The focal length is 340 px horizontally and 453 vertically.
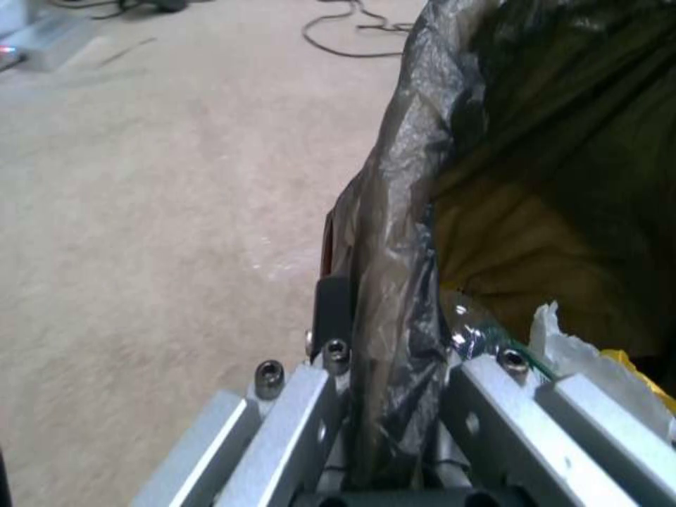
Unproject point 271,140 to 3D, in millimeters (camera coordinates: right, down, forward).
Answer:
(-133, -179, 704)

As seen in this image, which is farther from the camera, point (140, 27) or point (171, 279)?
point (140, 27)

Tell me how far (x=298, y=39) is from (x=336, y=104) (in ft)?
1.069

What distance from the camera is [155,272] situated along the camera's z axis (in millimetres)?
462

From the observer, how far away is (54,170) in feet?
1.840

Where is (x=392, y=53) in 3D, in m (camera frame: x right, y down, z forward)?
(0.174, -0.471, 1.055)

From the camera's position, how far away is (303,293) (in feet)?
1.699

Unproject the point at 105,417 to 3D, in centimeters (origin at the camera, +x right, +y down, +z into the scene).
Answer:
(-24.2, 12.7, 35.6)

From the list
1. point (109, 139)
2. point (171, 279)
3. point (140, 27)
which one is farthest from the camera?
point (140, 27)

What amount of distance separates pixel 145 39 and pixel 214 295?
73.2 cm

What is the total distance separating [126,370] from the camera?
385 mm

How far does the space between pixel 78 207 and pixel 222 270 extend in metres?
0.238

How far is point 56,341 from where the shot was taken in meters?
0.390

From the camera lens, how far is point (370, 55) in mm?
1018

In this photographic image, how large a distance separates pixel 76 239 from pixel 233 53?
1.979ft

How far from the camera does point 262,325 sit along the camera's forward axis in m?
0.474

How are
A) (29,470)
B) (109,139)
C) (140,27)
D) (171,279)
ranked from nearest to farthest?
(29,470) → (171,279) → (109,139) → (140,27)

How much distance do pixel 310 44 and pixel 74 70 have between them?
596 mm

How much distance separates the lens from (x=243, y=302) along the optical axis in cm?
48.6

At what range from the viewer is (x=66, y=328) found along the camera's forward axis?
40.0 cm

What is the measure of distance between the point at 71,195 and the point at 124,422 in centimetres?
32.7

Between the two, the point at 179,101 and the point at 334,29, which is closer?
the point at 179,101
